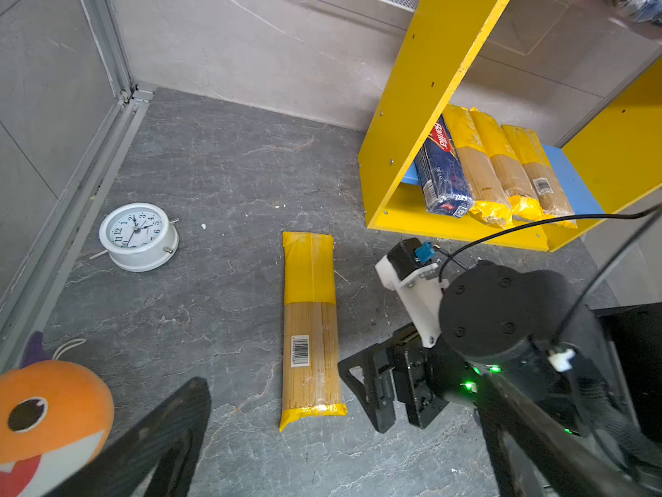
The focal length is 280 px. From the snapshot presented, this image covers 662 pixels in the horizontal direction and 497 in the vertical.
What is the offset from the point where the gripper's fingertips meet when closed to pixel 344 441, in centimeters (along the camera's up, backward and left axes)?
(-19.1, -28.2, -1.4)

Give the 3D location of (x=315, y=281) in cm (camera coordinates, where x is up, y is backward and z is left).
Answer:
(-4.7, -44.9, 2.4)

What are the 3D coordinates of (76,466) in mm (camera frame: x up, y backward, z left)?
(-175, -261, 219)

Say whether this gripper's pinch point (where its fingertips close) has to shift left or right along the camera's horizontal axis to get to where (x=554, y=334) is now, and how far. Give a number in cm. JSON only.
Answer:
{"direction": "right", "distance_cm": 10.4}

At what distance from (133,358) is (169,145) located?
362 millimetres

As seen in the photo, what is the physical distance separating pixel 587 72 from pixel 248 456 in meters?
1.037

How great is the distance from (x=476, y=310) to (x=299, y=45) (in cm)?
62.4

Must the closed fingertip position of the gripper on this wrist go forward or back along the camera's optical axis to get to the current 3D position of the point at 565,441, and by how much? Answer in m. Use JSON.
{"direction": "back", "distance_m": 0.033}

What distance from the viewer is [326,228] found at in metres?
0.539

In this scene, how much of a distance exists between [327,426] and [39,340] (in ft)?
1.067

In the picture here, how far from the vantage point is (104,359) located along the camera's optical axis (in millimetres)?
361

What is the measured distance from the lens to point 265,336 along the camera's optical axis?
0.418 metres

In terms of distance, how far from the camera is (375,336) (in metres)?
0.457

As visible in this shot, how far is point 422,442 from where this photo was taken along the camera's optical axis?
1.312 ft

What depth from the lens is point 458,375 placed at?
0.223m

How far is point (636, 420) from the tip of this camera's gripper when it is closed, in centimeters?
17.9

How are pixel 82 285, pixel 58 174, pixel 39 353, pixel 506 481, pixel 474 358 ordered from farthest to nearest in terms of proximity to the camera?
pixel 58 174 → pixel 82 285 → pixel 39 353 → pixel 474 358 → pixel 506 481

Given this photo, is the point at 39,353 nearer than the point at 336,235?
Yes

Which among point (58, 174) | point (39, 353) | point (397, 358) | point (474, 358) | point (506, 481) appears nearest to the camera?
point (506, 481)

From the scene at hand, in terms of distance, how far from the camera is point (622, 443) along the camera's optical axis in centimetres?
14.2

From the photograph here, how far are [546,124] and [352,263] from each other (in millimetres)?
746

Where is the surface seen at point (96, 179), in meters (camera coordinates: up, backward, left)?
(0.111, -0.491, 0.398)

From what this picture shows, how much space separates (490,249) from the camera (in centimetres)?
62.7

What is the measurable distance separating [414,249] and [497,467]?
0.206 metres

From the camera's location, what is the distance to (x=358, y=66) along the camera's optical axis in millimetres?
618

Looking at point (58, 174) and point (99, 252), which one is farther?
point (58, 174)
